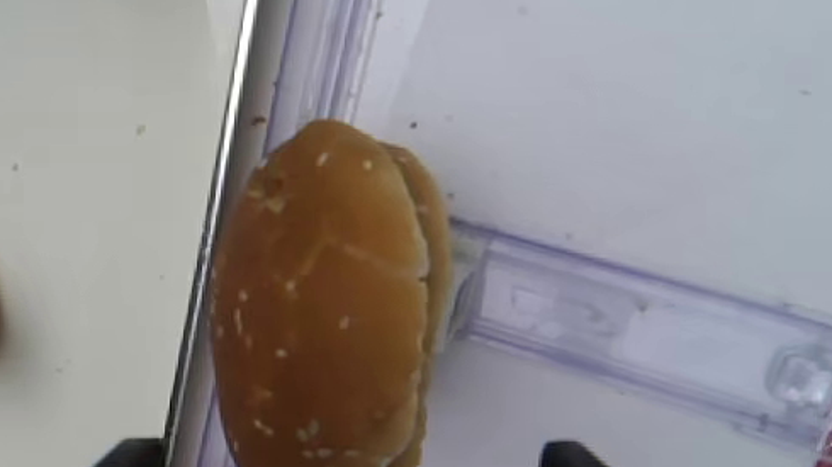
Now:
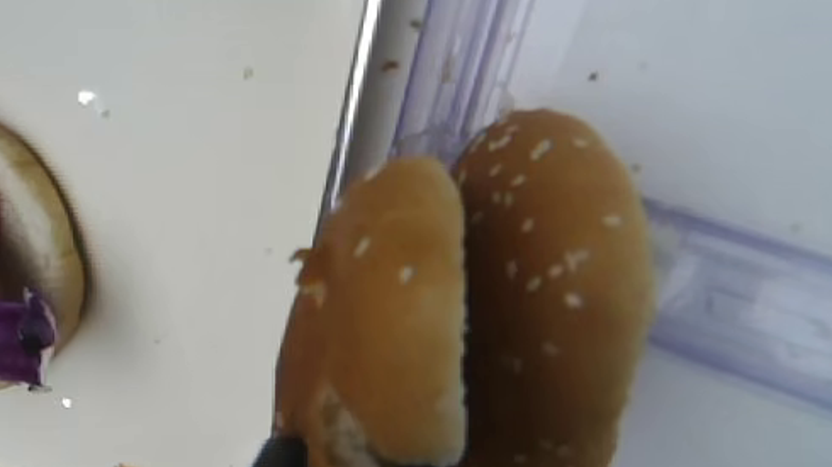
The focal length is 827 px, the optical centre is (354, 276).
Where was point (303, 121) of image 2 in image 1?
[187, 167]
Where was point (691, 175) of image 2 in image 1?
[491, 198]
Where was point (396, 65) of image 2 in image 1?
[263, 119]
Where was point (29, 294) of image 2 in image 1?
out of view
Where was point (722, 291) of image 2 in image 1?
[522, 288]
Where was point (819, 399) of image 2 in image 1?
[601, 371]
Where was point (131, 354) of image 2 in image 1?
[36, 383]
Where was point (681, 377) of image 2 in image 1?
[499, 362]
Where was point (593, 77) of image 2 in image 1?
[413, 125]
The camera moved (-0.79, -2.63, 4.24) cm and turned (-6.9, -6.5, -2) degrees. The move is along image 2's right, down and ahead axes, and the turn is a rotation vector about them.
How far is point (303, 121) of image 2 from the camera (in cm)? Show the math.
Match in image 1: (187, 167)
Lens distortion: small
Corrected for the turn = (187, 167) rotated by (6.9, 6.5, 2) degrees = (286, 62)
Parallax in y = 62 - 121 = -59 px
Pixels from centre = 62 - 276 = -214 px
Depth = (focal length · move down - pixels from centre · move ahead) / parallax = (827 · (-2.63) - (-214) · 4.24) / (-59) = (-2175.01 - (-907.36)) / (-59) = -1267.65 / (-59) = 21.5 cm
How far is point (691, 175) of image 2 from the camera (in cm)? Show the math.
Match in image 1: (491, 198)
Lens distortion: small
Corrected for the turn = (491, 198) rotated by (6.9, 6.5, 2) degrees = (598, 99)
Parallax in x = 598 - 691 = -93 px
Pixels from centre = 598 - 354 = 244 px
Depth = (focal length · move right - pixels from centre · move ahead) / parallax = (827 · (-0.79) - 244 · 4.24) / (-93) = (-653.33 - 1034.56) / (-93) = -1687.89 / (-93) = 18.1 cm
